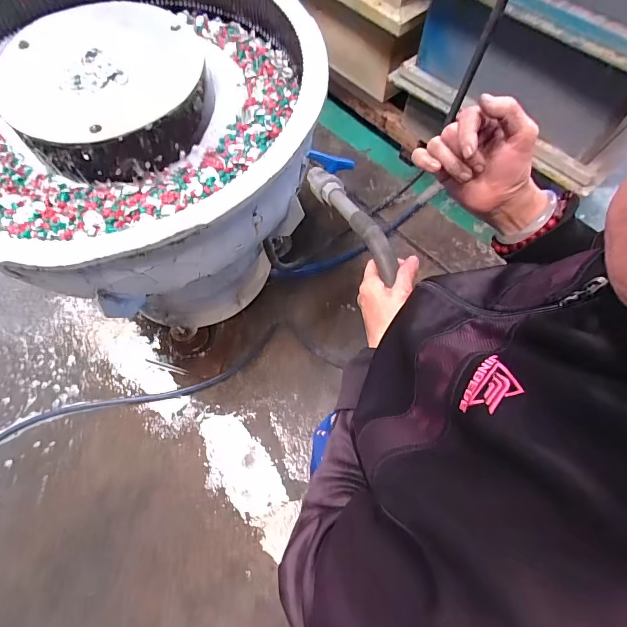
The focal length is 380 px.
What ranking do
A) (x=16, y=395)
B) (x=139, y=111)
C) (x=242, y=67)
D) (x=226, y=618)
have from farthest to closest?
(x=16, y=395)
(x=226, y=618)
(x=242, y=67)
(x=139, y=111)

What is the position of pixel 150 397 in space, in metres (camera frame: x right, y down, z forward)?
(-0.606, 0.312, 1.400)

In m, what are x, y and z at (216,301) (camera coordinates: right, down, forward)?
(-0.379, -0.046, 1.477)

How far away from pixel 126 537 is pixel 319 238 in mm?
1259

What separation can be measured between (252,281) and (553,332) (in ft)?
4.49

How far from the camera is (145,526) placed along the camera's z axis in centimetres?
119.8

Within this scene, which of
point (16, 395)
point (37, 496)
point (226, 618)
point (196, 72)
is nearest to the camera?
point (196, 72)

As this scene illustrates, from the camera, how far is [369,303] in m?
0.41

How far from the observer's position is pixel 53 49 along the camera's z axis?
2.681 ft

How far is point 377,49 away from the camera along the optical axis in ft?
6.18

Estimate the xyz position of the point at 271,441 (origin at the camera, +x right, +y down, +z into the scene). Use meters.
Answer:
(-0.149, 0.453, 1.339)

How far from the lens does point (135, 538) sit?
1.18 m

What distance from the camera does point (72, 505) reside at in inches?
49.21

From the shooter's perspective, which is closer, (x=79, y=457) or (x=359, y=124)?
(x=79, y=457)

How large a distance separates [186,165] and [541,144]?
133.6cm

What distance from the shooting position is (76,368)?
145.1 centimetres

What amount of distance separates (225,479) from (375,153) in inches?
66.81

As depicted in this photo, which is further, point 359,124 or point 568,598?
point 359,124

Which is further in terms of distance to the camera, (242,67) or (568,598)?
(242,67)

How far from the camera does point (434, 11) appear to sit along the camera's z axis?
141.8cm

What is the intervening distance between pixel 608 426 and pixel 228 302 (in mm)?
1402

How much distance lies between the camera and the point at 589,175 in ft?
4.67

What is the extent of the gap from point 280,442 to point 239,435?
0.15 metres
